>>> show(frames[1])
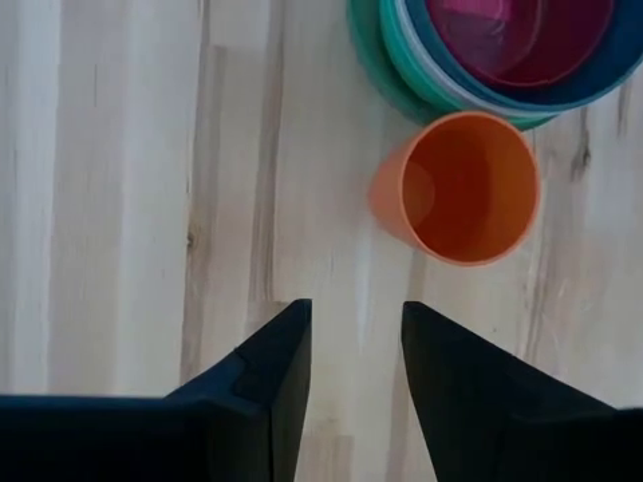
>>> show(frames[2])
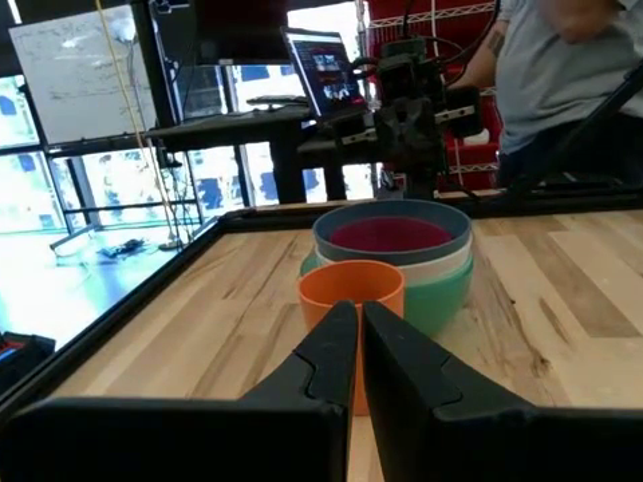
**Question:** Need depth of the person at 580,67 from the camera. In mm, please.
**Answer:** 887 mm

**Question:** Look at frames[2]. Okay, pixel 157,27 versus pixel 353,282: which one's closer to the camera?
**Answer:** pixel 353,282

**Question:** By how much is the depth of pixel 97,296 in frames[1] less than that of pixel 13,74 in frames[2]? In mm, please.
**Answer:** 2835 mm

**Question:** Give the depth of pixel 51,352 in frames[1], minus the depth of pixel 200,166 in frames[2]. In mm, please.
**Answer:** -2863 mm

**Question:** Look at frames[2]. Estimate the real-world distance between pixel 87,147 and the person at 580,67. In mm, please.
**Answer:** 2919 mm

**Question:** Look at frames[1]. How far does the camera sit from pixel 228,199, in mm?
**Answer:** 275 mm

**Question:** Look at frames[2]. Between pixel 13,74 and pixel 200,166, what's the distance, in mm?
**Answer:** 1514 mm

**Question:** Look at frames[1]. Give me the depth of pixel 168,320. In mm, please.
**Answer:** 270 mm

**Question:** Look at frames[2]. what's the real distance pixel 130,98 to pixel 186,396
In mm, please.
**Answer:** 2703 mm

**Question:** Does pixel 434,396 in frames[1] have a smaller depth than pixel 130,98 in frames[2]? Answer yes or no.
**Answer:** yes

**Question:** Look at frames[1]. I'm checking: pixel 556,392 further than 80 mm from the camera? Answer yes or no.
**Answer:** no

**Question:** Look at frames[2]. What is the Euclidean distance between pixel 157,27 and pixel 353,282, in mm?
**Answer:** 1149 mm

